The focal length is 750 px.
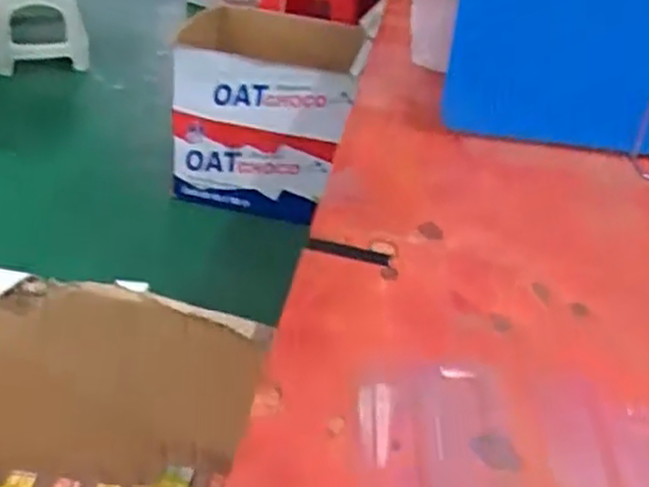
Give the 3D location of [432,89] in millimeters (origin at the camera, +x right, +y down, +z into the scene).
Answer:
(127, -182, 876)

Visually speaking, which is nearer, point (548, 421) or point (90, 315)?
point (548, 421)

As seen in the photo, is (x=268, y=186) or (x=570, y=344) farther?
(x=268, y=186)

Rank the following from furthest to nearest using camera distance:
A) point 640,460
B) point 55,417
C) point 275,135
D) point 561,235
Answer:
1. point 275,135
2. point 55,417
3. point 561,235
4. point 640,460

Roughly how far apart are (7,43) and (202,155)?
100.2 cm

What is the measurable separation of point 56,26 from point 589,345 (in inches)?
93.02

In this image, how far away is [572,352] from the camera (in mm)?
515

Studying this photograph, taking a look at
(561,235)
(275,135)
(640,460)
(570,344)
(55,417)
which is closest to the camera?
(640,460)

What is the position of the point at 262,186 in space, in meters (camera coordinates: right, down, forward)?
(-0.163, -0.151, 1.984)

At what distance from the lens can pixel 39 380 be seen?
70.4cm

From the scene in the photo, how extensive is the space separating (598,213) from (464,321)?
0.701 feet

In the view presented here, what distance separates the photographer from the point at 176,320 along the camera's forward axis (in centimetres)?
63.2

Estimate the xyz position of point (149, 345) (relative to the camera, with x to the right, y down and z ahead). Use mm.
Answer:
(-149, 87, 653)

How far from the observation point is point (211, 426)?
2.232ft

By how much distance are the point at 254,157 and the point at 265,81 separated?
22.8cm

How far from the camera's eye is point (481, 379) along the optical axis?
49.0 centimetres

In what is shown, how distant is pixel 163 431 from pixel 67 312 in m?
0.138

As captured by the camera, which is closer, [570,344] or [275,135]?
[570,344]

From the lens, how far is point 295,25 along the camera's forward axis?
208.9 centimetres

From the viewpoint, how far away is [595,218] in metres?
0.659

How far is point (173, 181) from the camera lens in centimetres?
206.7

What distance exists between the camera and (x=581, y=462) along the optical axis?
1.415ft

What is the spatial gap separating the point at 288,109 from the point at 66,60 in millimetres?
1141
